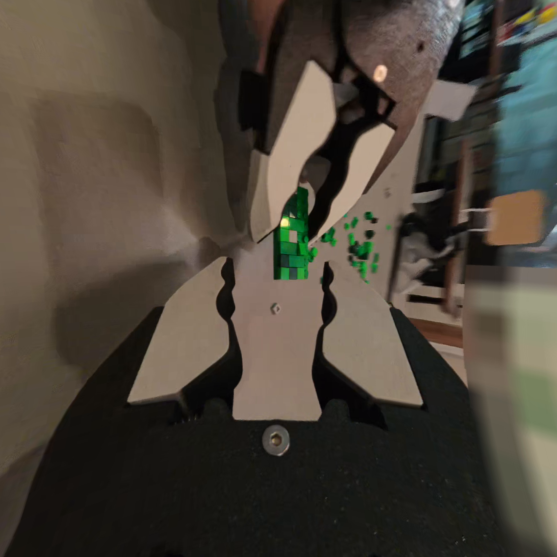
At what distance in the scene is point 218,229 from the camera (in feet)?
0.541

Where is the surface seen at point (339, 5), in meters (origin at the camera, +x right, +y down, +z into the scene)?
(0.023, -0.104, 0.089)

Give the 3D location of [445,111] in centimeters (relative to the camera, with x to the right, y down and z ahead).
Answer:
(180.7, -180.7, 253.3)

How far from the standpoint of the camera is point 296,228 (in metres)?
0.156

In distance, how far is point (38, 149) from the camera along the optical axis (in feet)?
0.316

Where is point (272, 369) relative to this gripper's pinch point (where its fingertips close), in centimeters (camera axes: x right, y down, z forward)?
(-0.6, 9.5, 7.6)

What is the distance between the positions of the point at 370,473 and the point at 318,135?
0.439ft

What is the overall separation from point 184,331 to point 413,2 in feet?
0.534

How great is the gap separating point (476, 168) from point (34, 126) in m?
5.269

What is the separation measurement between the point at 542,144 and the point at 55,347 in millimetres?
5381

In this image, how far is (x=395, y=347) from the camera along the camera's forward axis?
7.5cm

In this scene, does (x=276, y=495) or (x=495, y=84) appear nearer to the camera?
(x=276, y=495)

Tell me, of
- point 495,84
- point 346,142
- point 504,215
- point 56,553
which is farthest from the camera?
point 495,84

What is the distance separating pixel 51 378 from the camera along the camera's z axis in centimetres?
10.4

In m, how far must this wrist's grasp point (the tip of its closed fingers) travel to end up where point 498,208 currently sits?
2.086

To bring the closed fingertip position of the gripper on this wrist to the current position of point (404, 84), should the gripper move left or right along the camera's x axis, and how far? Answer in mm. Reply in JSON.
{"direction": "right", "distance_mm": 65}

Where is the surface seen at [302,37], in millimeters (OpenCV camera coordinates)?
(10, -95, 92)

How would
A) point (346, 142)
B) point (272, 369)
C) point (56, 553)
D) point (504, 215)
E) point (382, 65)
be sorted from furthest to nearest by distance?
1. point (504, 215)
2. point (272, 369)
3. point (346, 142)
4. point (382, 65)
5. point (56, 553)

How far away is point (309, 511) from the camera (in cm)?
4.0

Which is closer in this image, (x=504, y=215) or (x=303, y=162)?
(x=303, y=162)

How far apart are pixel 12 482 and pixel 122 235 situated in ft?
0.369

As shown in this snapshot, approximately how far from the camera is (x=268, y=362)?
0.216 m

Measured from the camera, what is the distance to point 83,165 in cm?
10.7

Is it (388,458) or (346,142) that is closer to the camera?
(388,458)

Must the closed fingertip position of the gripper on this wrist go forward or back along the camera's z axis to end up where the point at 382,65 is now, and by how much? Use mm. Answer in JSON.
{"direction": "back", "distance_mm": 34}

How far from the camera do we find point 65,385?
107mm
